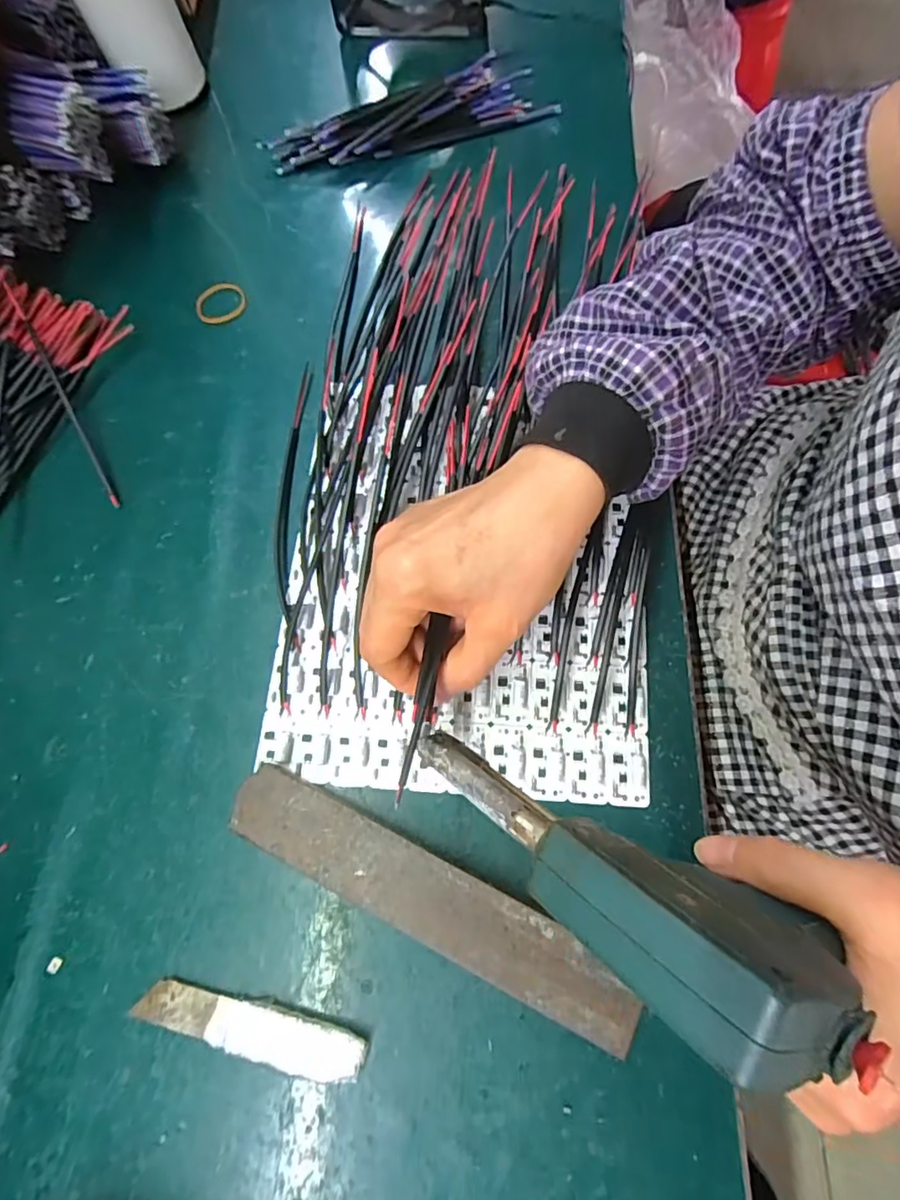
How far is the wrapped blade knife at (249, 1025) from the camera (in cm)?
24.4
